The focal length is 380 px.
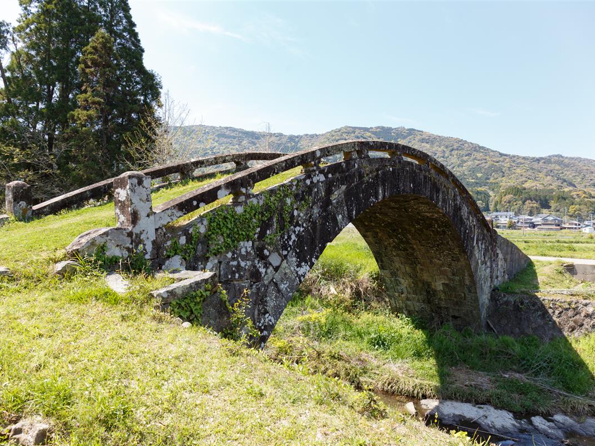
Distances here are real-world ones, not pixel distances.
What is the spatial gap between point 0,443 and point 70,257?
287 cm

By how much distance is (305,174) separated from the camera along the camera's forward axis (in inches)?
255

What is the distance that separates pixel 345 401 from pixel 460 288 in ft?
38.5

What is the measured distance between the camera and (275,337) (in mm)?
10829

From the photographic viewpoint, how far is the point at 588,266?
17.5 metres

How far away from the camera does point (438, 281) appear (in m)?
14.1

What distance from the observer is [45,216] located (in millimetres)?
8292

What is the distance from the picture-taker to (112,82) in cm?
2094

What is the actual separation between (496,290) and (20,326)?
1549 centimetres

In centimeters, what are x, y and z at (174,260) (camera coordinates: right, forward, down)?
(-153, 475, 46)

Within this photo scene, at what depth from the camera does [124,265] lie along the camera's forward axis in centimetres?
444

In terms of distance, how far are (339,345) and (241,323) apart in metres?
7.17

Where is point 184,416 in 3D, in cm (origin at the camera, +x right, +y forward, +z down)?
(-73, 246, 125)

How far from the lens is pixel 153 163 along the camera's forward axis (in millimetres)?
18938

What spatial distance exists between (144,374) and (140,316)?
3.30 ft

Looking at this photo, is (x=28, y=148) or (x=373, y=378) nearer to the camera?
(x=373, y=378)

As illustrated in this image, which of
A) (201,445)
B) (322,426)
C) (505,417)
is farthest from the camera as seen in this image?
(505,417)

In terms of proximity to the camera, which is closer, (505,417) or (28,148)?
(505,417)

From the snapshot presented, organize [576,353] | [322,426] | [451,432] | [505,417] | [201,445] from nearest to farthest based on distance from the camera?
[201,445]
[322,426]
[451,432]
[505,417]
[576,353]

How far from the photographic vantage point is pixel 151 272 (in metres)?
4.54

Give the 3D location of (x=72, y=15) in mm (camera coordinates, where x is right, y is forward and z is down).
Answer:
(-12779, 21612, -11780)

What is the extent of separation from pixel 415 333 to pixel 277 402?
444 inches

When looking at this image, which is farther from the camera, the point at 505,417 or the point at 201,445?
the point at 505,417
